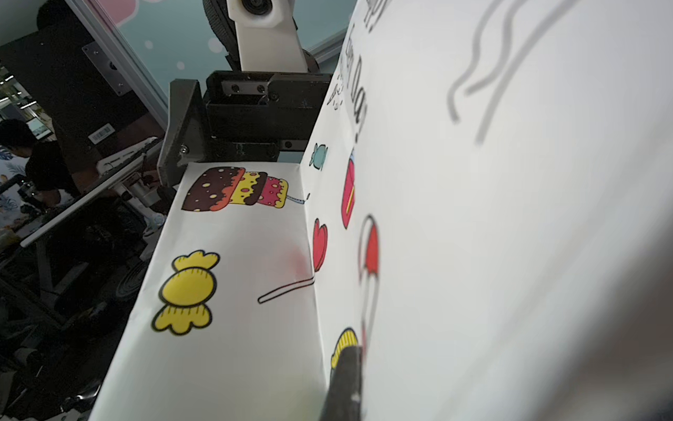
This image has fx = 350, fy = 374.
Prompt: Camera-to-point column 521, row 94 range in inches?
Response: 1.8 in

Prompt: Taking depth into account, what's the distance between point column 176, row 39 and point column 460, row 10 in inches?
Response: 29.8 in

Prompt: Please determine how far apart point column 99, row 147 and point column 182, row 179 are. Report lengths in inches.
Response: 30.7 in

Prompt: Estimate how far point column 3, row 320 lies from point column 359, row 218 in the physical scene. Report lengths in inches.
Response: 117.6 in

